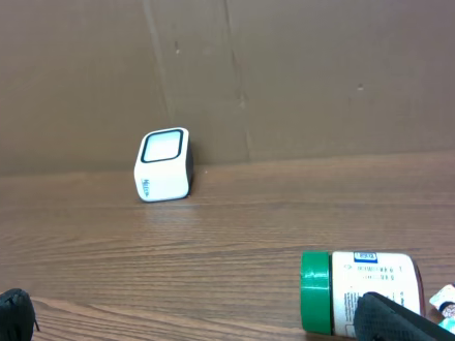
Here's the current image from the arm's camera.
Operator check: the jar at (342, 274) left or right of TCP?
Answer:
right
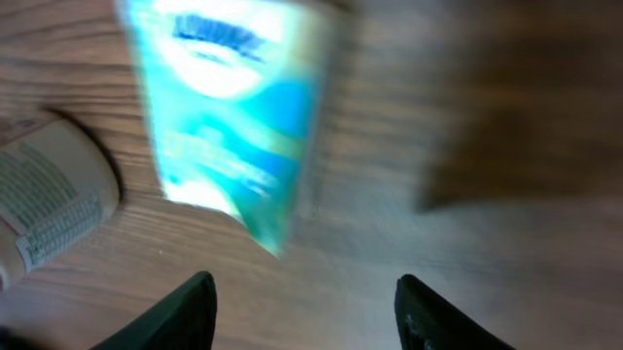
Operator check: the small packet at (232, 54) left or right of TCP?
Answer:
left
